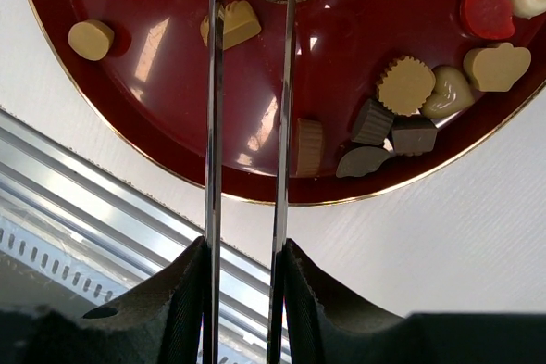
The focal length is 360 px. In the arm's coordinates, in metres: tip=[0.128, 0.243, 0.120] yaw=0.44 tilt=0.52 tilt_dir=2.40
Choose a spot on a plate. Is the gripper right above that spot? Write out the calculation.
Plate: pixel (357, 24)
Going straight down, the gripper lands at: (280, 168)
Offset right in the picture ≈ 0.040 m
Offset up in the picture ≈ 0.088 m
Picture right, in the arm's axes = (cos(yaw), sin(yaw)) = (cos(0.44), sin(0.44)) = (0.905, 0.426)
Picture up, in the arm's axes = (-sin(yaw), cos(yaw)) = (-0.426, 0.905)
Move = offset right × picture right + offset up × picture up = 0.040 × (0.905, 0.426) + 0.088 × (-0.426, 0.905) = (-0.001, 0.097) m
Goal = tip + move = (0.128, 0.243) + (-0.001, 0.097) = (0.127, 0.340) m
Distance to move = √((-0.001)² + 0.097²) = 0.097 m
Lined up (within 0.02 m)? 0.097 ≥ 0.02, so no
